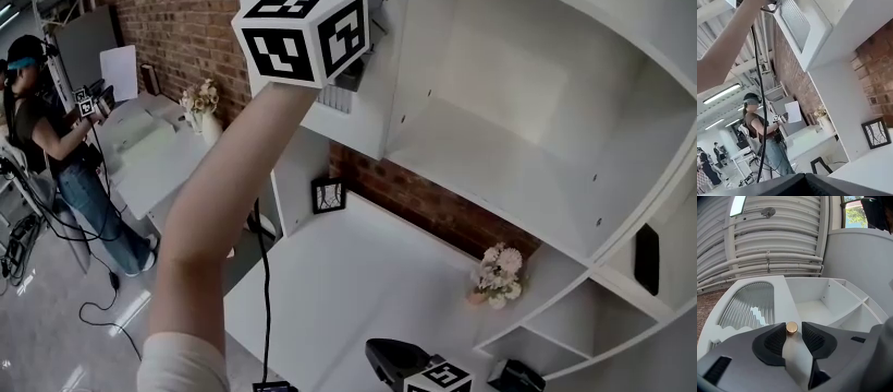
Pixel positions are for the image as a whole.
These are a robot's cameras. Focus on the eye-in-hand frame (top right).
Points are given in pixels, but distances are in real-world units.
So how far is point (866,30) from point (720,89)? 4.06m
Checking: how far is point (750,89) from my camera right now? 4.13m
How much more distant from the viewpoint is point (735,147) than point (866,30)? 3.60m
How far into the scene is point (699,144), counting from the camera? 3.78m
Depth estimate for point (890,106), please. 0.51m
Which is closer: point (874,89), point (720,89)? point (874,89)
